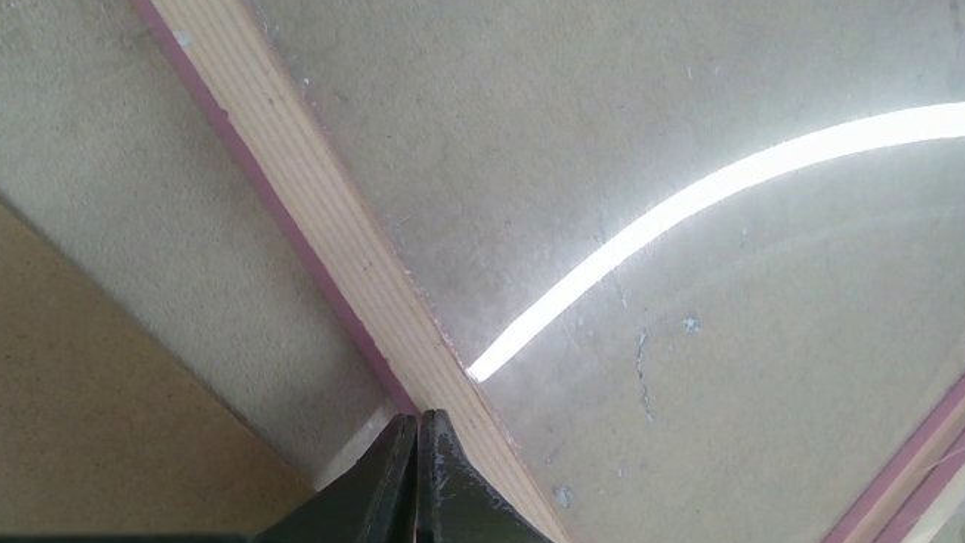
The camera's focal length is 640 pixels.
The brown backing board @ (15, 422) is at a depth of 12.9 cm.
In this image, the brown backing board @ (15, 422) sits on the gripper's left.
